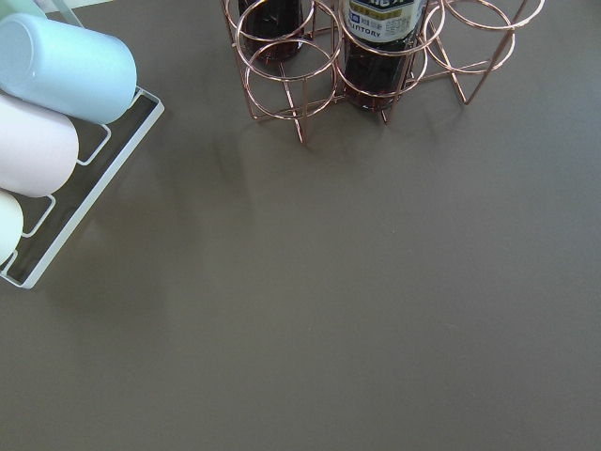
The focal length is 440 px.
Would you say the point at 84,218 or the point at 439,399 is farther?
the point at 84,218

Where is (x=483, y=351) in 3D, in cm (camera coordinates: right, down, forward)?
(16.2, 11.0, 38.7)

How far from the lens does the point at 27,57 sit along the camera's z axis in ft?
0.988

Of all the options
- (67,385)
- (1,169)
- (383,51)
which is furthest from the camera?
(67,385)

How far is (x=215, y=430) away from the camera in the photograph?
0.372 metres

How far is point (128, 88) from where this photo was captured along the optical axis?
0.362 metres

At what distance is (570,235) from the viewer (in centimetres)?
41.6

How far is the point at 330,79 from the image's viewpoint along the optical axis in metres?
0.467

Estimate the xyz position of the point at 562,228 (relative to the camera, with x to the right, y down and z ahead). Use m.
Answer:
(0.251, 0.001, 0.418)

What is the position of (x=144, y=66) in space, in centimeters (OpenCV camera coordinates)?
(-17.1, -17.7, 47.6)

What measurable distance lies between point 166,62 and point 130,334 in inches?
11.37

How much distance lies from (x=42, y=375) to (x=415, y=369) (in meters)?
0.330

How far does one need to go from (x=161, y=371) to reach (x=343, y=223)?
0.213m

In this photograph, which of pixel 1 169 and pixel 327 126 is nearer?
pixel 1 169

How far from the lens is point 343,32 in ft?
1.181

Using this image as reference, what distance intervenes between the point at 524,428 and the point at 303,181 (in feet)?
0.963

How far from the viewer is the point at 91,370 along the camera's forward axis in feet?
1.270

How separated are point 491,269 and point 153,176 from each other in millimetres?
340

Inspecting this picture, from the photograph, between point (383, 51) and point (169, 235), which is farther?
point (169, 235)

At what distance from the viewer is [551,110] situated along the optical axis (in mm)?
454

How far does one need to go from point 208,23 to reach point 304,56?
11.8cm

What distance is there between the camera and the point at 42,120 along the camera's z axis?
0.330m

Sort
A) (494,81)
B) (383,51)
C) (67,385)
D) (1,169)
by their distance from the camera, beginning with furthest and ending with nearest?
(494,81) > (67,385) > (383,51) > (1,169)
